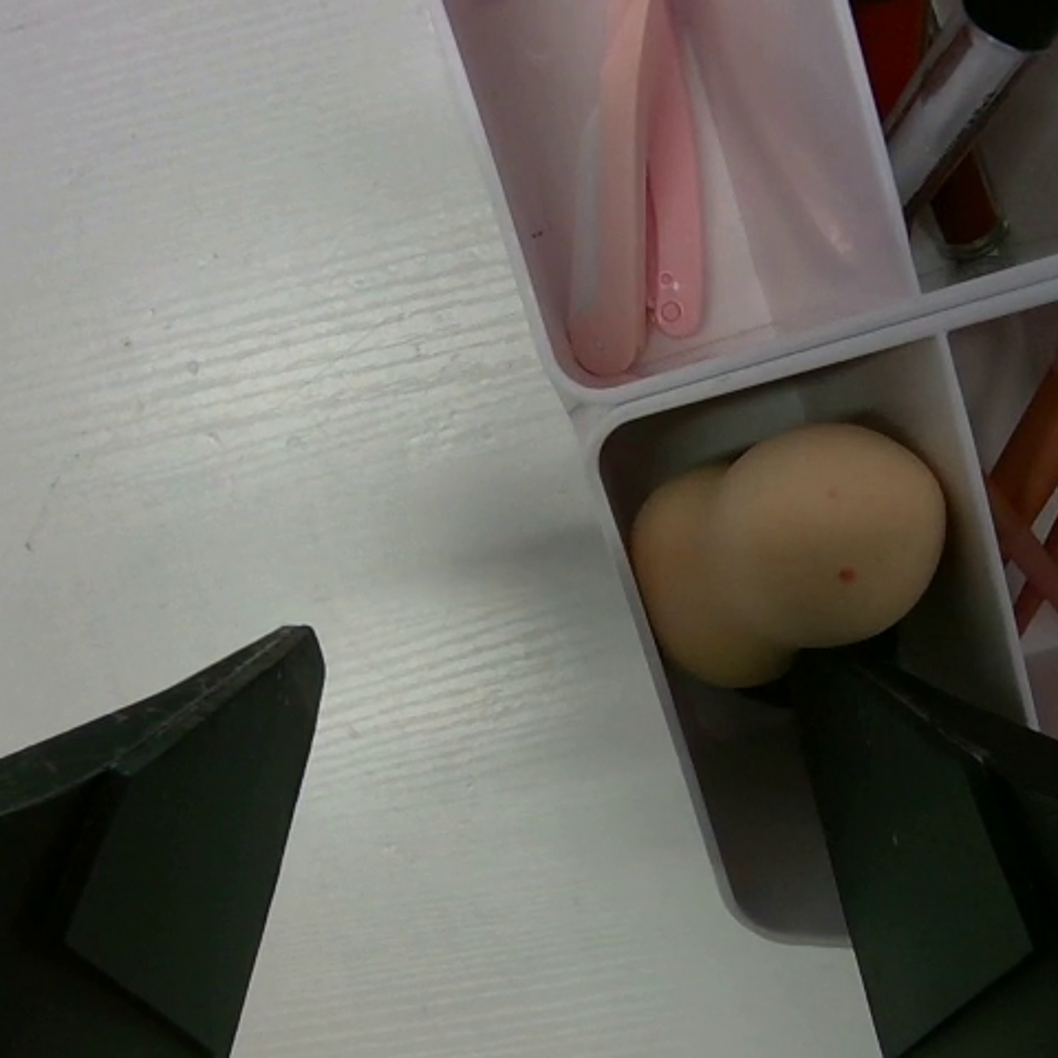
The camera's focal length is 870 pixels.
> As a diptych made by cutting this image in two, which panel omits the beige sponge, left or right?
left
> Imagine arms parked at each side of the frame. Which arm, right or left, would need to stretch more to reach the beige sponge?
left
